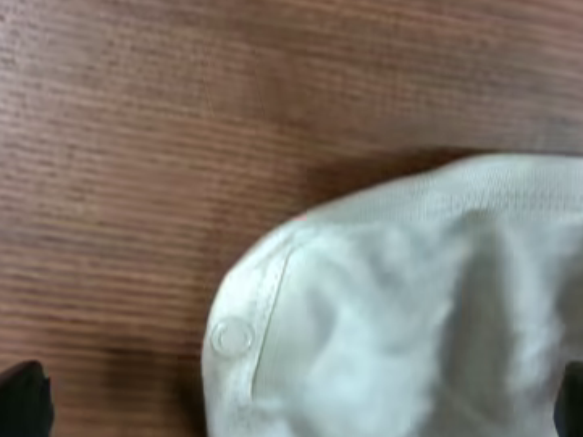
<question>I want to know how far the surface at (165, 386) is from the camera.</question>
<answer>about 12.5 cm</answer>
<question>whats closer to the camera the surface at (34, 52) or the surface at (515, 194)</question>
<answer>the surface at (34, 52)</answer>
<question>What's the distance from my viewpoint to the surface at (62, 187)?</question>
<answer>about 11.1 cm</answer>
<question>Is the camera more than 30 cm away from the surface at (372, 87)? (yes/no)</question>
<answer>no</answer>
